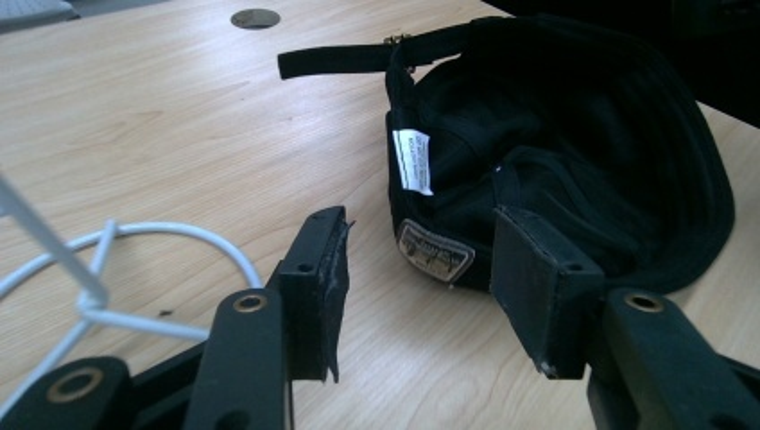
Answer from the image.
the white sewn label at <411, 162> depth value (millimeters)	170
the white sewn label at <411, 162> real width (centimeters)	1.3
